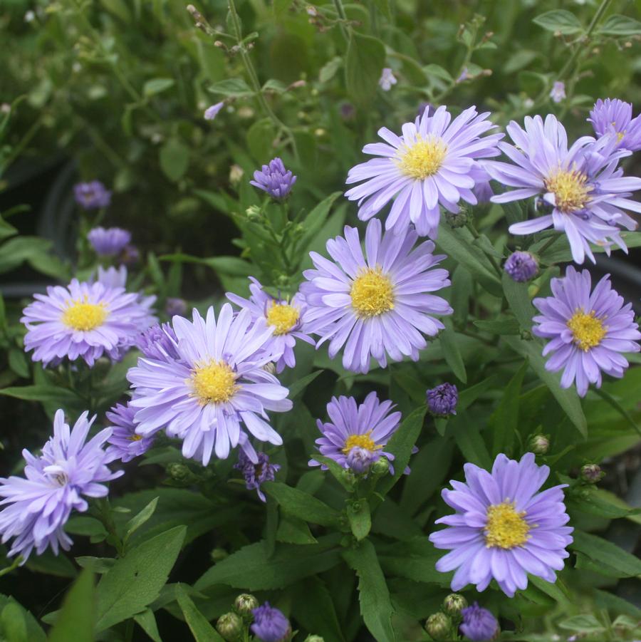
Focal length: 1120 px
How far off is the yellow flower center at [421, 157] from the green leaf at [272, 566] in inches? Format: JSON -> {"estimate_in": 4.3}
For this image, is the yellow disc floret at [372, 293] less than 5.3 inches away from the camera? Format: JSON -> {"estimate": false}
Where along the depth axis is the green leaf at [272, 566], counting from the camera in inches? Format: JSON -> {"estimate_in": 11.2}
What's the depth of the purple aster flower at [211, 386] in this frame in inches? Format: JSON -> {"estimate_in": 10.3}
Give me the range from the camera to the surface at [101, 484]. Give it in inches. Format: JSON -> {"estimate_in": 10.2}
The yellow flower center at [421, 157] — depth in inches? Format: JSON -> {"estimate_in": 10.4}
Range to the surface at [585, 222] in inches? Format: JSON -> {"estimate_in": 9.9}
